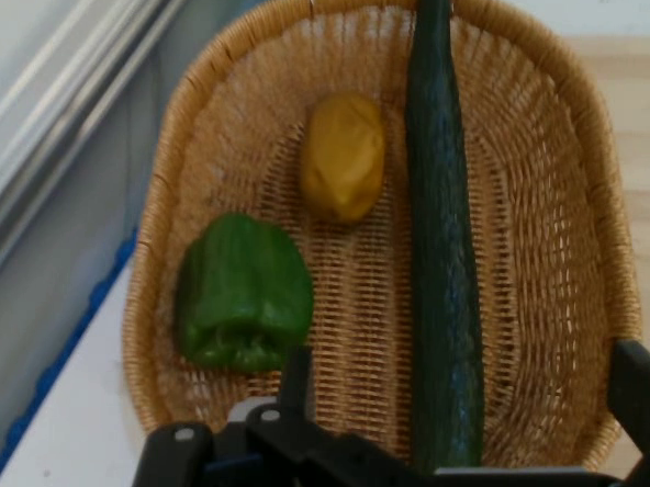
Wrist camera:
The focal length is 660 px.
Of the spot at (400, 72) and the spot at (379, 113), the one nearer the lens is the spot at (379, 113).
Of the spot at (83, 124) and the spot at (374, 109), the one nearer the lens is the spot at (374, 109).
Of the spot at (616, 320) and the spot at (533, 71), the one nearer the lens is the spot at (616, 320).
The spot at (518, 217) is at a depth of 43.1cm.
